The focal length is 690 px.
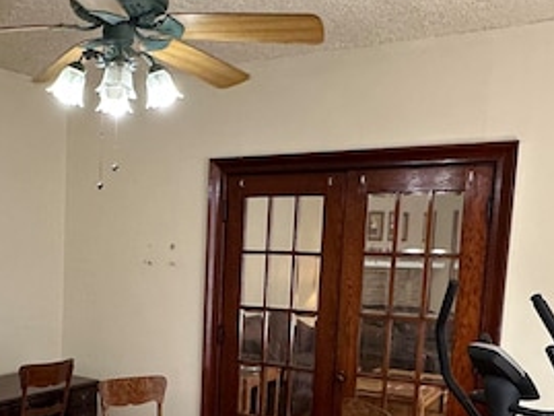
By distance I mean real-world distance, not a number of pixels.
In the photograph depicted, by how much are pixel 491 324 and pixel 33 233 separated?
2.78 meters

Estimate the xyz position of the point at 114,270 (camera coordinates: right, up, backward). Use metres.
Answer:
(-1.07, -0.41, -4.49)

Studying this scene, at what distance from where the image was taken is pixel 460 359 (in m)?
3.68

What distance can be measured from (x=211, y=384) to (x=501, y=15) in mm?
2394

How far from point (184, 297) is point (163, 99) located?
6.89ft

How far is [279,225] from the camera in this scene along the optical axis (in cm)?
410

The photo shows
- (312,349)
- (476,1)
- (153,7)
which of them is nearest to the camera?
(153,7)

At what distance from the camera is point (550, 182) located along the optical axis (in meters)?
3.59

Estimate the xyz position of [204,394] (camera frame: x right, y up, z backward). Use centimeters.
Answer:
(-43, -113, -414)

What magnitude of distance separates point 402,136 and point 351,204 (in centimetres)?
42

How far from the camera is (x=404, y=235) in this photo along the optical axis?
12.5 feet

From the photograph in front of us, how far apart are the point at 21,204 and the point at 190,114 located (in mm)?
1228

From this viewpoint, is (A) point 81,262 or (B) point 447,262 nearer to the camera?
(B) point 447,262

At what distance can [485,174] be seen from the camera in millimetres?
3708

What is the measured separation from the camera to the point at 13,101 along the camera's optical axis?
4296 millimetres

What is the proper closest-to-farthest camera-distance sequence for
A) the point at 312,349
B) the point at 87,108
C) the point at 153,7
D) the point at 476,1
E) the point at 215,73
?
1. the point at 153,7
2. the point at 215,73
3. the point at 476,1
4. the point at 312,349
5. the point at 87,108

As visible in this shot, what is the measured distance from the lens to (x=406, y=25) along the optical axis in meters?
3.66

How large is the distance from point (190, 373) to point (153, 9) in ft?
8.72

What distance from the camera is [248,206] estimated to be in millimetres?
4175

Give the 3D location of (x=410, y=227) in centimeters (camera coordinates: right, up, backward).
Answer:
(66, -12, -381)

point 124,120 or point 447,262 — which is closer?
point 447,262

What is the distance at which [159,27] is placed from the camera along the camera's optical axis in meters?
2.14
